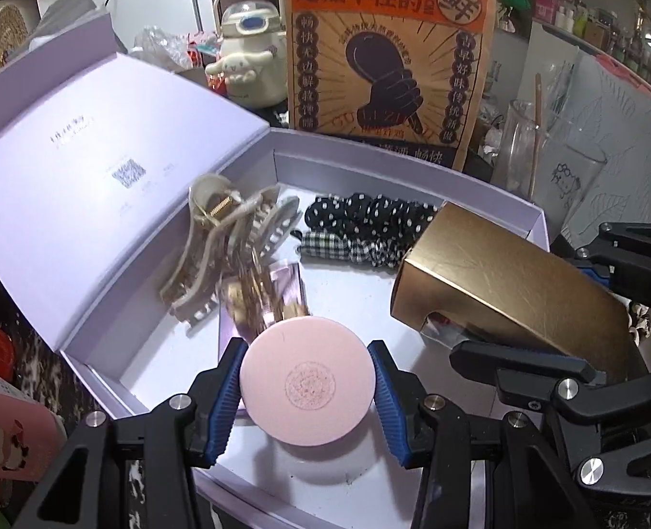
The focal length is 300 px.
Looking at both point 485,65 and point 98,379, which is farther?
point 485,65

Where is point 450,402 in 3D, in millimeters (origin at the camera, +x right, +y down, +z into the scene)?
(38, 41, 76)

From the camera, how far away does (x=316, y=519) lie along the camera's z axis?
0.104 m

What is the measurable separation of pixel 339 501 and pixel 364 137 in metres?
0.247

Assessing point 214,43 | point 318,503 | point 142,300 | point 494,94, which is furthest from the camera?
point 494,94

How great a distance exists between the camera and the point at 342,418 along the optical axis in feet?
0.304

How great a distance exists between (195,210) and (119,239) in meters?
0.050

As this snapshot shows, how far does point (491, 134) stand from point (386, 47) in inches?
59.22

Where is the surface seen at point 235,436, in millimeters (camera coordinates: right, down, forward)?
(-47, 93, 134)

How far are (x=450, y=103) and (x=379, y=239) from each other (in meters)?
0.125

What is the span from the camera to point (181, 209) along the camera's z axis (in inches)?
6.43

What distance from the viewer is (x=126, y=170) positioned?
15.5cm

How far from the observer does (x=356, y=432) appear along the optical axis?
0.138 metres

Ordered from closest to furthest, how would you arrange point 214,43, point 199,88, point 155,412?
1. point 155,412
2. point 199,88
3. point 214,43

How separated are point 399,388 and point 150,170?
187 mm

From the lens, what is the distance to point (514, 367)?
79 mm

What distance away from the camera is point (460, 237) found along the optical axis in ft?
0.317

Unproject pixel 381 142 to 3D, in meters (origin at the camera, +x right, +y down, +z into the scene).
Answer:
(0.047, -0.099, 0.223)

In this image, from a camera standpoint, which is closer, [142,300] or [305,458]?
[305,458]

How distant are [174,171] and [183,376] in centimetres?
13.1

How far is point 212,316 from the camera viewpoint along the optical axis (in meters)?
0.178

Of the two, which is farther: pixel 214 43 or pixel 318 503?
pixel 214 43

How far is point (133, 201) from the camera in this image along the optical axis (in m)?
0.150
